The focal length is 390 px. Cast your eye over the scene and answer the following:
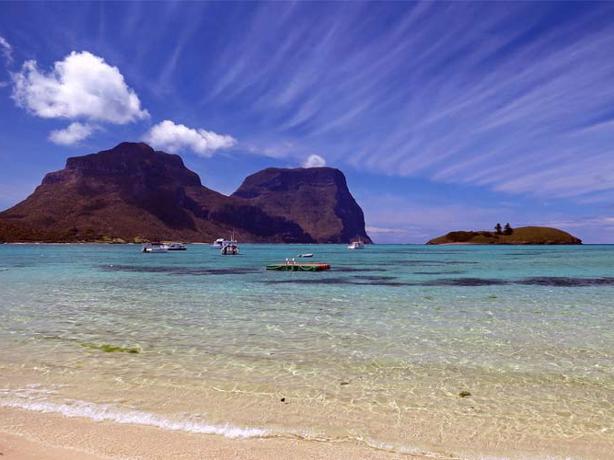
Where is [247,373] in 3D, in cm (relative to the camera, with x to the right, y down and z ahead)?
(-154, 368, 1008)

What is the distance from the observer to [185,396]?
8.37 m

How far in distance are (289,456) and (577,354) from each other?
10720 mm

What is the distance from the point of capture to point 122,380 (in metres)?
9.35

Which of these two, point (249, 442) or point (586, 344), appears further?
point (586, 344)

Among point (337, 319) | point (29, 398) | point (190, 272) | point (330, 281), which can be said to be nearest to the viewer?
point (29, 398)

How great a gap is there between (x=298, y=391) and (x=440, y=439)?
329cm

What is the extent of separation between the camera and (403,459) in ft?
18.9

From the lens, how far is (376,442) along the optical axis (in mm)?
6356

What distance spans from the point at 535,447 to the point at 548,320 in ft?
44.8

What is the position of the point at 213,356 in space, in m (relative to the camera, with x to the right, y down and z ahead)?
(-2.79, 3.77, 11.67)

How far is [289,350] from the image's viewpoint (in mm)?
12498

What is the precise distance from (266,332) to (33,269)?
5021 centimetres

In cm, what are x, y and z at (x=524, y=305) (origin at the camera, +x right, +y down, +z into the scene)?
(1236, 435, 2257)

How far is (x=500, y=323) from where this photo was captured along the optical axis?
1734cm

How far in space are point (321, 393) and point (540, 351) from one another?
7985 millimetres

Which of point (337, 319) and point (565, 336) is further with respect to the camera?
point (337, 319)

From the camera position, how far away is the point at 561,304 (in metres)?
23.2

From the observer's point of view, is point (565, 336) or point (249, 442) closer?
point (249, 442)

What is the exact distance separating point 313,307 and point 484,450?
51.8 feet

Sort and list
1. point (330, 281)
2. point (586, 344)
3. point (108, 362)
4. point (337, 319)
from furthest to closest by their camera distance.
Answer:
point (330, 281), point (337, 319), point (586, 344), point (108, 362)

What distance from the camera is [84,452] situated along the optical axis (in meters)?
5.71

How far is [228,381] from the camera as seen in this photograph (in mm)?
9406
